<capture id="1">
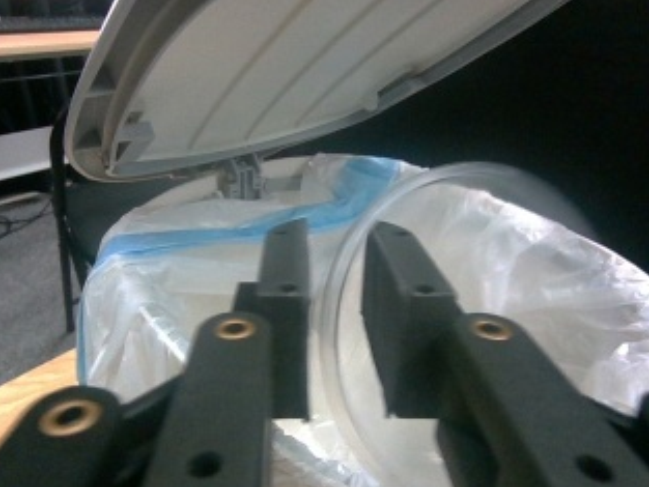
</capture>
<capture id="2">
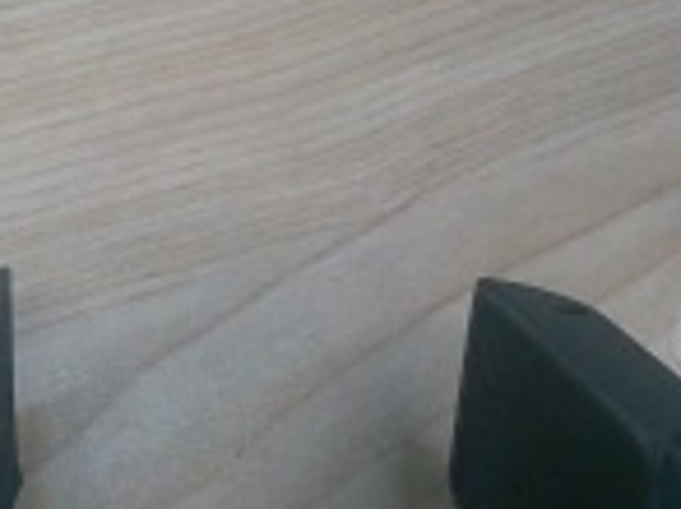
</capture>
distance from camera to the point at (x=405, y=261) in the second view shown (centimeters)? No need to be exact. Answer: Roughly 13 cm.
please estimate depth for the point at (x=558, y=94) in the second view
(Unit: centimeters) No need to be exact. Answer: Roughly 15 cm.
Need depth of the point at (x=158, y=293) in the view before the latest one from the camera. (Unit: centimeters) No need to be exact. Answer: Roughly 15 cm.
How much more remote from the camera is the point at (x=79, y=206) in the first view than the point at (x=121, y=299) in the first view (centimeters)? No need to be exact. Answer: Roughly 84 cm.
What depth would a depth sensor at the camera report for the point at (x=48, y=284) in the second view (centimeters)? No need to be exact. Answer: Roughly 12 cm.
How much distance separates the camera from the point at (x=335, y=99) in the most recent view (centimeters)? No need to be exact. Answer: Roughly 14 cm.
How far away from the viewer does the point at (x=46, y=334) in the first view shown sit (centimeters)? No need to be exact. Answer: Roughly 123 cm.
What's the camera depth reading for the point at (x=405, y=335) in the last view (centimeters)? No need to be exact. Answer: Roughly 12 cm.
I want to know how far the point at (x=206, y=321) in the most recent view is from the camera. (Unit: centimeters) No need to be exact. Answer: Roughly 12 cm.
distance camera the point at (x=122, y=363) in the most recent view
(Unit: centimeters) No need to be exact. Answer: Roughly 11 cm.
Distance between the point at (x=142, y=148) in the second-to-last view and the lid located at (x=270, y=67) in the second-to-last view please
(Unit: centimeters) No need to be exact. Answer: Roughly 5 cm.
